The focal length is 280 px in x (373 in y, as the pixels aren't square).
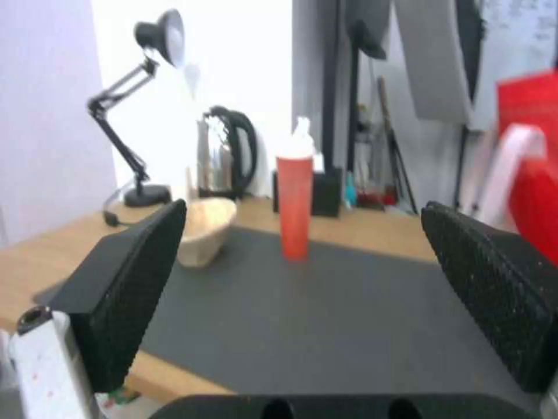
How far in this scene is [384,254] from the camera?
24.69 inches

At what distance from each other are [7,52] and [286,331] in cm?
118.8

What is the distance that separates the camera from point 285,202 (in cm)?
58.2

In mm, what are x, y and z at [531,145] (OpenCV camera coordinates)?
(252, -50, 279)

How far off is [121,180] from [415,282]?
1250mm

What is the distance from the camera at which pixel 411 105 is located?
8.967 feet

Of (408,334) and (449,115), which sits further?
(449,115)

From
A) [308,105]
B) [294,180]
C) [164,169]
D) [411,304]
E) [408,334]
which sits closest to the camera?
[408,334]

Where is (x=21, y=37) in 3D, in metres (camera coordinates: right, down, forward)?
(-0.889, -0.449, 0.958)

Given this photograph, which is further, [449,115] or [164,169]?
[449,115]

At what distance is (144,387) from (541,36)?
9.969 feet

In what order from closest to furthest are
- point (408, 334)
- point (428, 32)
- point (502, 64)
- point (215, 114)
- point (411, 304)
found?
1. point (408, 334)
2. point (411, 304)
3. point (215, 114)
4. point (428, 32)
5. point (502, 64)

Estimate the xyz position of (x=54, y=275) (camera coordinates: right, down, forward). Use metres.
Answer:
(-0.461, 0.098, 0.571)

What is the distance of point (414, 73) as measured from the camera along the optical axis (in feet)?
5.834

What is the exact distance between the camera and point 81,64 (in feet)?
3.606

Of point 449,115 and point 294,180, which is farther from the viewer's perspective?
point 449,115

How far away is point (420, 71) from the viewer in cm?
172.4

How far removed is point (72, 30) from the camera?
1062mm

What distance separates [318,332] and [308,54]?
765mm

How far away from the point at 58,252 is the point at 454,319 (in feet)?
2.723

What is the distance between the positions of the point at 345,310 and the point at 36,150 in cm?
120.3

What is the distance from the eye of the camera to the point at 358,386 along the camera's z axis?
34.1 cm

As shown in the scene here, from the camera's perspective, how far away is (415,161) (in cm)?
282.8
